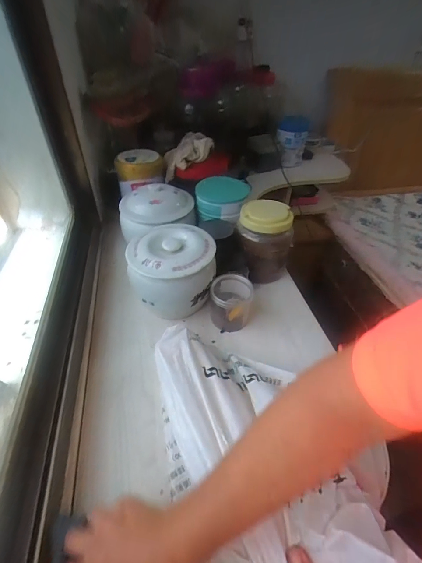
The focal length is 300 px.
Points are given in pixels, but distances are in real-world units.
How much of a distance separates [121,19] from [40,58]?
0.312 meters

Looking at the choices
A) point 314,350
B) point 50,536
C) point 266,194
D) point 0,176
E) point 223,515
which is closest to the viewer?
point 223,515

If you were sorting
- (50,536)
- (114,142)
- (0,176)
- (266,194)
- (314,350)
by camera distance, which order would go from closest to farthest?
(50,536) → (314,350) → (0,176) → (114,142) → (266,194)

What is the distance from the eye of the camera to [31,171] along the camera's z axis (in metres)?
0.719

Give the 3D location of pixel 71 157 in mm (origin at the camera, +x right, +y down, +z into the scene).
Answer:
(-319, -282, 692)

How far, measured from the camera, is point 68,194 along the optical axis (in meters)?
0.715

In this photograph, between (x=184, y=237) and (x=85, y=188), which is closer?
(x=184, y=237)

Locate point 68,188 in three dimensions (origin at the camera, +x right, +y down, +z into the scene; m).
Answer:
(-0.334, -0.218, 0.712)

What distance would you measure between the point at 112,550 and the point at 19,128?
75.0 cm

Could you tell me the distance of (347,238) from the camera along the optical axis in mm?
1378

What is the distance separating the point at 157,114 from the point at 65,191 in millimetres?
416

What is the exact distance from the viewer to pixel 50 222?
0.806 metres

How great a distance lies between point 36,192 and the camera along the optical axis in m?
0.756

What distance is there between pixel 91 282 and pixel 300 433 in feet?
1.851

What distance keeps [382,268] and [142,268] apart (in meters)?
1.056

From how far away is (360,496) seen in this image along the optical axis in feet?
1.175

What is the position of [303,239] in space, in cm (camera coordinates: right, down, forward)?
(39.9, -18.0, 130.6)

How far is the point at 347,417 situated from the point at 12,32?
741 millimetres

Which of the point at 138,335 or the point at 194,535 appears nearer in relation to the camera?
the point at 194,535

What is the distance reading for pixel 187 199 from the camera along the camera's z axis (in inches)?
28.81

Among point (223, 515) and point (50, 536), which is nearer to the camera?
point (223, 515)

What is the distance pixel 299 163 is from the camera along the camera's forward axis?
122.4cm

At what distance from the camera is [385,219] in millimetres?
1436
